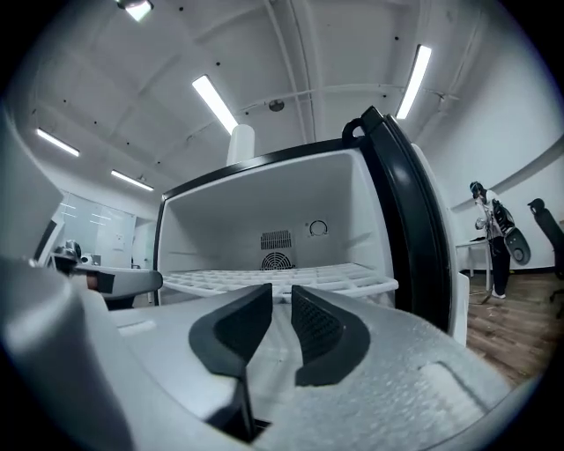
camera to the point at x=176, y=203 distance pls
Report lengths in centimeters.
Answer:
23.3 centimeters, roughly.
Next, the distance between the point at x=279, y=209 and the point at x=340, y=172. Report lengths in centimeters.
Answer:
Around 16.2 centimeters, point to point.
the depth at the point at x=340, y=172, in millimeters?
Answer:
Looks like 171 millimeters.
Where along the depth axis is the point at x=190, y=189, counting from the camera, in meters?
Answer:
Depth: 0.212 meters.
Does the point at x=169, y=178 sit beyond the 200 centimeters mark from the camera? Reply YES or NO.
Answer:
YES
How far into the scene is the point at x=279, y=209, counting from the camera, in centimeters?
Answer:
It's about 30.1 centimeters away.
